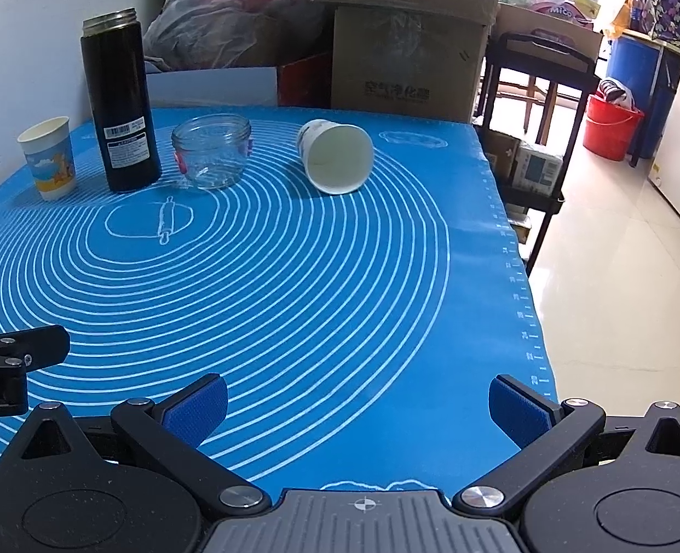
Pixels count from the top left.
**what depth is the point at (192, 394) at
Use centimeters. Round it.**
About 11 cm.

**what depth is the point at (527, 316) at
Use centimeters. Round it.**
About 27 cm.

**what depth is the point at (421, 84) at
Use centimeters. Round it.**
About 60 cm.

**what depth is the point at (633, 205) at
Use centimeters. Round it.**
About 143 cm.

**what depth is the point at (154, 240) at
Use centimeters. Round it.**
About 33 cm.

